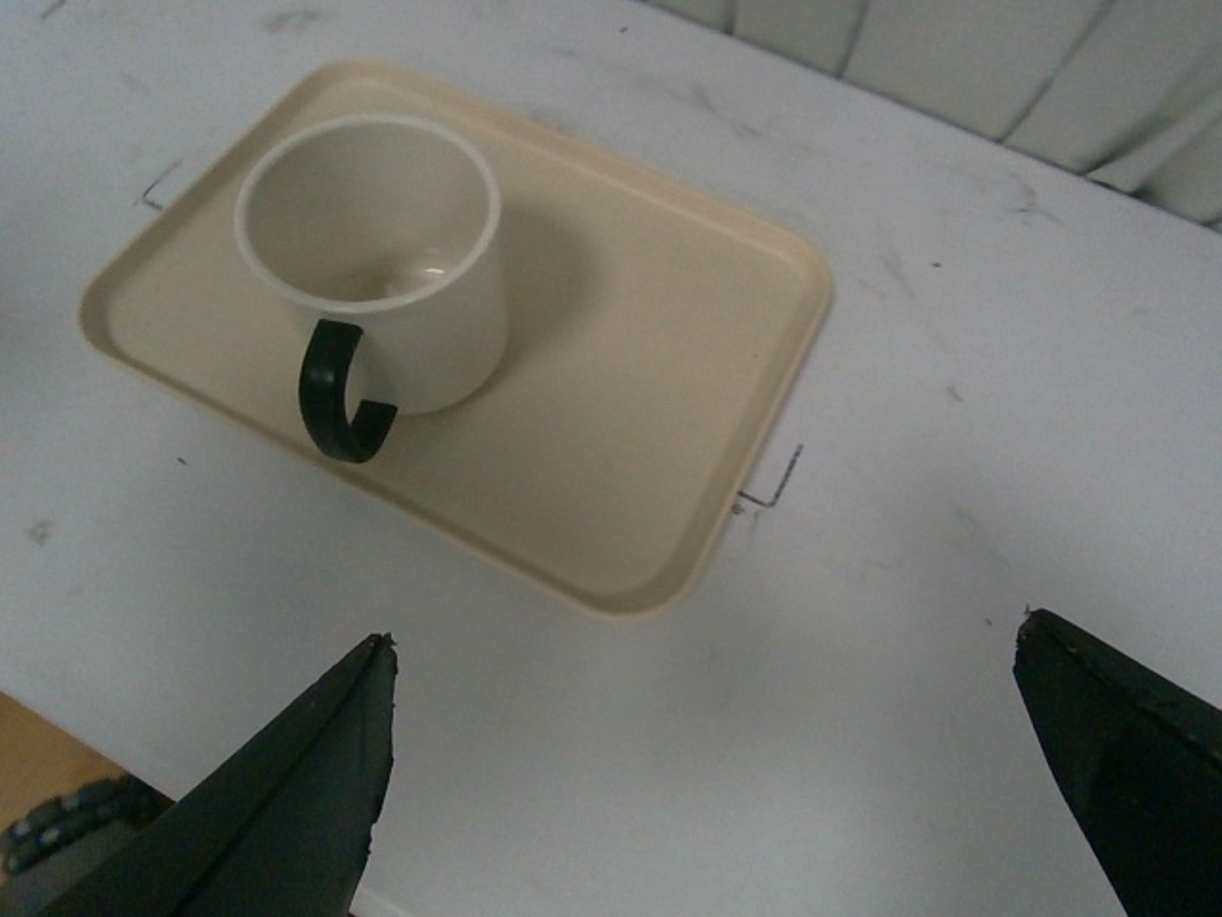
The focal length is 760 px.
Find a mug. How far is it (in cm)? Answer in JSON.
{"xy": [367, 211], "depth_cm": 32.1}
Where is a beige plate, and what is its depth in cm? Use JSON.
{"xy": [669, 310], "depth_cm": 37.5}
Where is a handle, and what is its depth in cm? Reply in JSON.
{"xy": [346, 440], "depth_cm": 28.1}
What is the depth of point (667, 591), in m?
0.307
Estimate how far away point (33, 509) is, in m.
0.311
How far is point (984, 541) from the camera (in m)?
0.337
